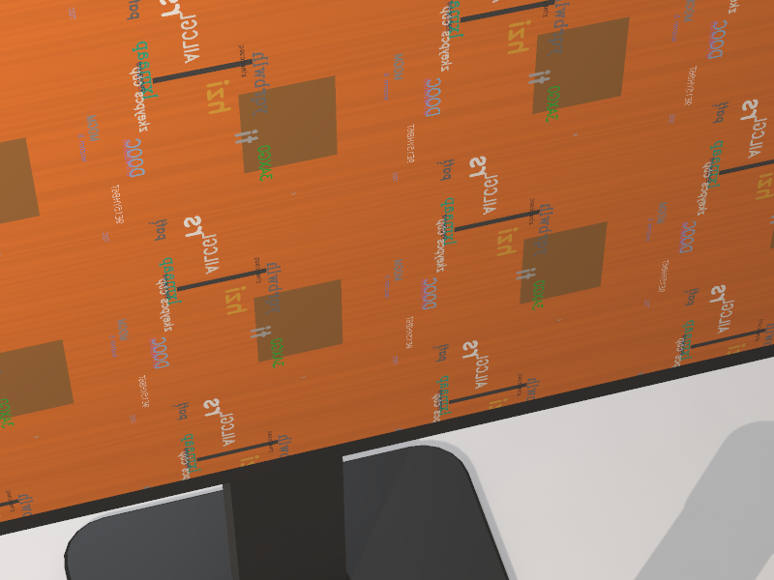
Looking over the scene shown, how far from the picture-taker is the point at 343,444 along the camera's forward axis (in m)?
1.028

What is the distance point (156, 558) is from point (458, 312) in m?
0.265

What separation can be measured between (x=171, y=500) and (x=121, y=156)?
378 millimetres

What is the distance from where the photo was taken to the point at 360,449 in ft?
3.396

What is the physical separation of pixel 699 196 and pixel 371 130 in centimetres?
16.9

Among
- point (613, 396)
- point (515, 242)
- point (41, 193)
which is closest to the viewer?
point (41, 193)

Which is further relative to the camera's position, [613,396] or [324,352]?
[613,396]

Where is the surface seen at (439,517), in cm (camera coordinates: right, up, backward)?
(2.8, -12.0, -116.8)

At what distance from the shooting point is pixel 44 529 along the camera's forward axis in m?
1.176

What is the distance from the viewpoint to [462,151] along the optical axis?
2.952ft

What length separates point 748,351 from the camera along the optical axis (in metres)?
1.064

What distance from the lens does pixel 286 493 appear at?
106.2cm

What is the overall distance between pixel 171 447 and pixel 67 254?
0.144 m

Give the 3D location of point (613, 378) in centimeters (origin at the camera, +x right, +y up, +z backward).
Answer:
(10.8, -4.2, -104.9)

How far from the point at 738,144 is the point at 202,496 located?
0.381 meters

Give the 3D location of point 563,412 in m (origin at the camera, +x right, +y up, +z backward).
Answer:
(0.098, -0.068, -1.225)

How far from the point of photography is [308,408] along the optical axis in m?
0.999

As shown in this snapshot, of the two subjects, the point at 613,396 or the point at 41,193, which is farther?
the point at 613,396

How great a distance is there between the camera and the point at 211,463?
3.314ft

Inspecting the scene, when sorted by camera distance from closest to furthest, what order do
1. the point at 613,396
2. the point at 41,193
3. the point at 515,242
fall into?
1. the point at 41,193
2. the point at 515,242
3. the point at 613,396

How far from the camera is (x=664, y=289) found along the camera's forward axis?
100.7 cm

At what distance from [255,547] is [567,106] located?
310 millimetres
